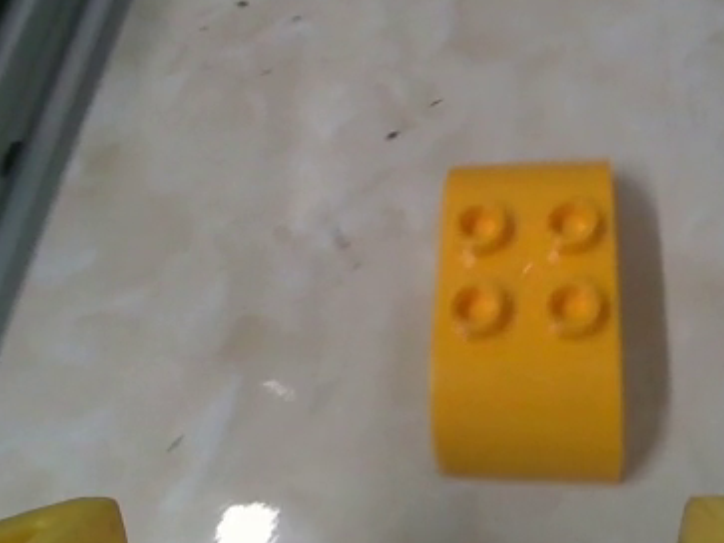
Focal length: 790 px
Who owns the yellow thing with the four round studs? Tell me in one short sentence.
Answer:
I can't tell from the photo who owns it.
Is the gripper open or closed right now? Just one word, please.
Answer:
Open
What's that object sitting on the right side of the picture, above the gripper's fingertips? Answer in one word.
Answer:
Block
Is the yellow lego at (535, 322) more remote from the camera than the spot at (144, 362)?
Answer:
no
